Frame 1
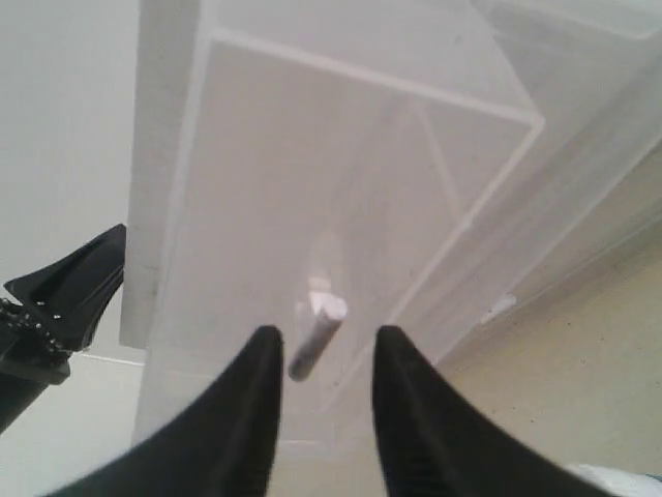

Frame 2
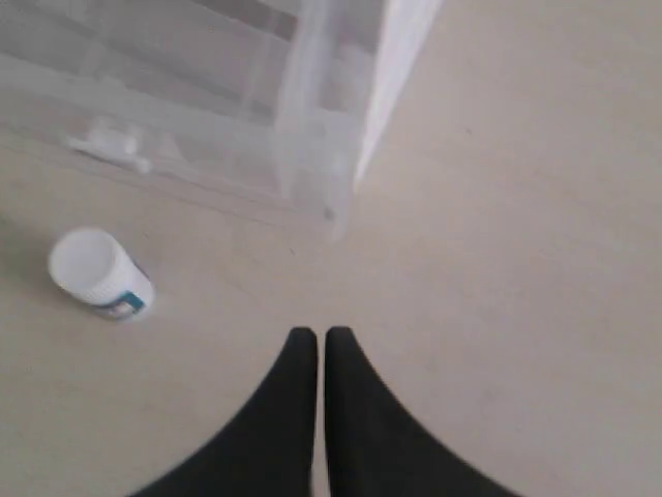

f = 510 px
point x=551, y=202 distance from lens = 37.9 centimetres
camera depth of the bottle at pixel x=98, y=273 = 27.3 centimetres
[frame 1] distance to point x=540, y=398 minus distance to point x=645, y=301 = 5.0 centimetres
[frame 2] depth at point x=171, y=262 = 34.8 centimetres
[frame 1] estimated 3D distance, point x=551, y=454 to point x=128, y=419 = 87.0 centimetres
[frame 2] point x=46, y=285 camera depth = 33.8 centimetres
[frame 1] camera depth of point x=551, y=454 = 26.9 centimetres
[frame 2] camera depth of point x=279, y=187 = 37.3 centimetres
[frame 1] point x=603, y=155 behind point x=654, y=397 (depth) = 5.2 centimetres
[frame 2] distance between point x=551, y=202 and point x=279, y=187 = 20.1 centimetres
